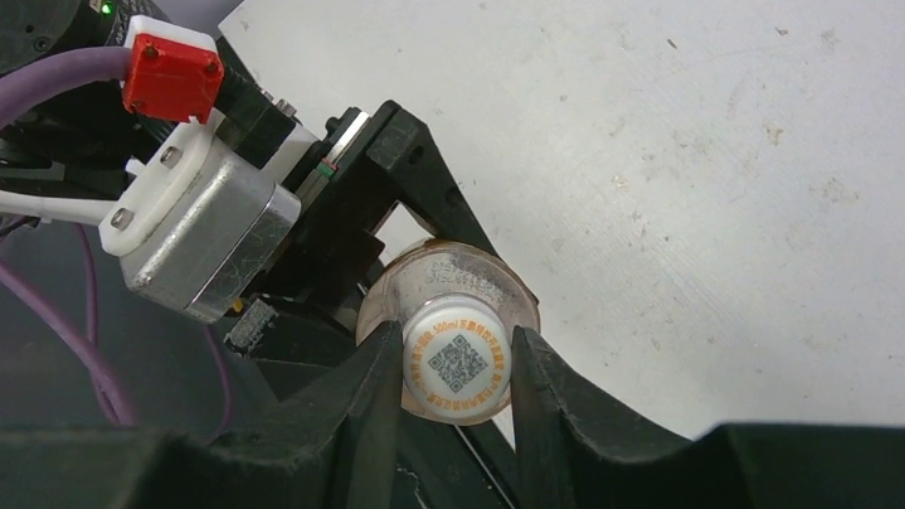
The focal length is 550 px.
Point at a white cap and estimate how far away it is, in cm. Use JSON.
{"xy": [457, 347], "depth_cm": 14.3}
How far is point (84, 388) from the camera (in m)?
0.618
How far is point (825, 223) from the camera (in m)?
0.450
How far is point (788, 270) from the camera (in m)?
0.452
